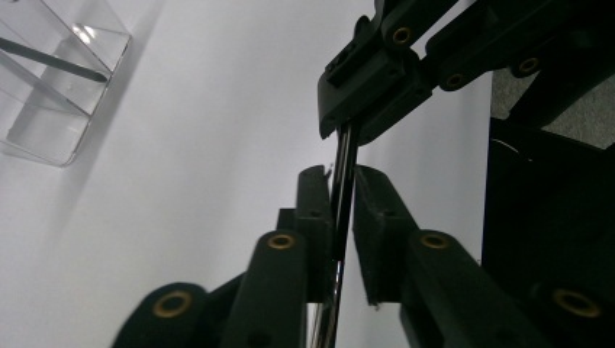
<question>What's the distance from my viewpoint to the organiser at (51, 94) (cm)? Number only.</question>
<answer>20.6</answer>
<question>What's the depth to the surface at (192, 209) (cm)? Number only.</question>
<answer>22.6</answer>
<question>Could you check if the slender dark glossy rod at (341, 210) is closer to the camera than 20 cm?</question>
<answer>yep</answer>
<question>Which would the camera see as farther away: the surface at (216, 54) or the surface at (52, 316)?</question>
<answer>surface at (216, 54)</answer>
<question>How far is the surface at (477, 148) from me, looking through this camera (cm)? Number only.</question>
<answer>24.1</answer>
<question>Can you tell me which is farther away, the surface at (73, 145) or the surface at (373, 276)?</question>
<answer>surface at (73, 145)</answer>
